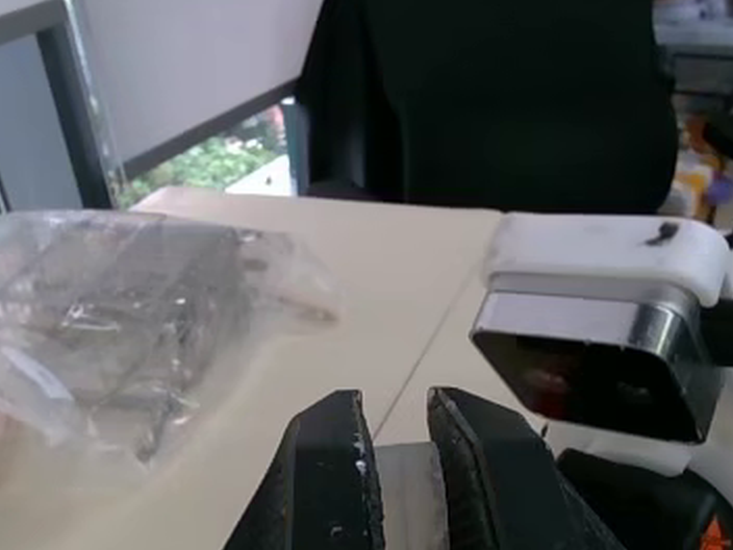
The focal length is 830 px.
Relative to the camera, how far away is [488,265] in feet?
0.55

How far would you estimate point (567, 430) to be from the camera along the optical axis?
0.634 ft

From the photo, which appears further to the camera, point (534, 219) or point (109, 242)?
point (109, 242)

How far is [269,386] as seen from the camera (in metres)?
0.53

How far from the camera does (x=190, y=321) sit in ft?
1.65

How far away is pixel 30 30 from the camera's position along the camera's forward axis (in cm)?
93.6

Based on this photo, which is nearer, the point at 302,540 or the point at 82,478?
the point at 302,540

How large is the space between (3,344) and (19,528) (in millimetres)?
119

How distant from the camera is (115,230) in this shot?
0.54 m

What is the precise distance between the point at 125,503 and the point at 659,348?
14.69 inches

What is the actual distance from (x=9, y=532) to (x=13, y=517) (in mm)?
12

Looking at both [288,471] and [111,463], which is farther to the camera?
[111,463]

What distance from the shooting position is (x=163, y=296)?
1.634 ft

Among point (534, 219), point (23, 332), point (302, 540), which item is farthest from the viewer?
point (23, 332)

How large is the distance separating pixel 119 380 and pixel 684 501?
0.34 m

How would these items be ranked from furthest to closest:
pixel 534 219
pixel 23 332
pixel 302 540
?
pixel 23 332 → pixel 534 219 → pixel 302 540

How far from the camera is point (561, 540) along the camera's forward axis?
6.7 cm

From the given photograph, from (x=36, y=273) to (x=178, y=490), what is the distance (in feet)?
0.50

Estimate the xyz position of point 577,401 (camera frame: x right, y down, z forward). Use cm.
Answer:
(4.3, 2.6, 16.9)

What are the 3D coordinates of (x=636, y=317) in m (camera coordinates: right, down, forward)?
(0.046, 0.008, 0.145)

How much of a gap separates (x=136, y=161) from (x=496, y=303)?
1.03 m

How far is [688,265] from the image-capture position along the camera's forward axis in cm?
14.4

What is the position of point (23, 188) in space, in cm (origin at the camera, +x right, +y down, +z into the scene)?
(-47.4, -12.0, 112.5)
